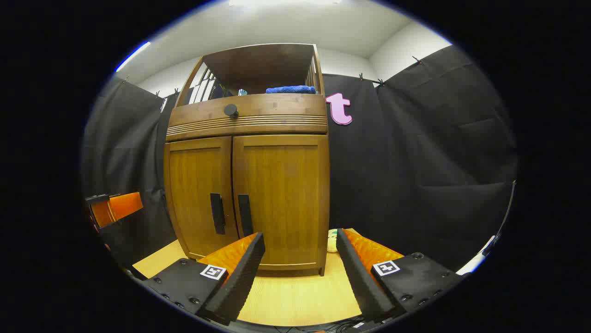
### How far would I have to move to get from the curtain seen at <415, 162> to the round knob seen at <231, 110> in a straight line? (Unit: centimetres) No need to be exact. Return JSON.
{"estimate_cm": 112}

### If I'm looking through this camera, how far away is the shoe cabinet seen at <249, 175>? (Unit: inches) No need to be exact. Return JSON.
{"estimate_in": 16}

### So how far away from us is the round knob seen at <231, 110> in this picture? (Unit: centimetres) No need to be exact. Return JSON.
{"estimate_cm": 38}

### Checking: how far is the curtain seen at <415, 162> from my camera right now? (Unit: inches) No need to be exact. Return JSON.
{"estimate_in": 31}

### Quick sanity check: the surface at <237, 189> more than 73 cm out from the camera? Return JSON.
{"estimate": false}

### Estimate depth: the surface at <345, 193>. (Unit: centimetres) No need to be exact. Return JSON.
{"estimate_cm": 108}

